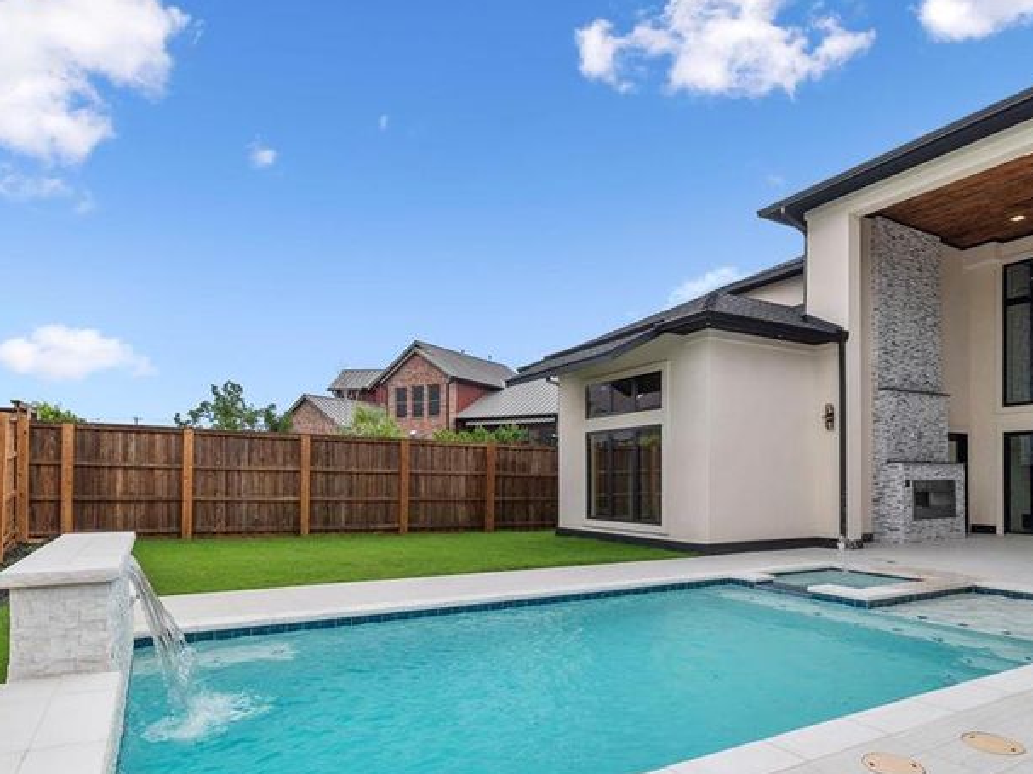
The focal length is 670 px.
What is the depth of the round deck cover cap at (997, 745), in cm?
323.2
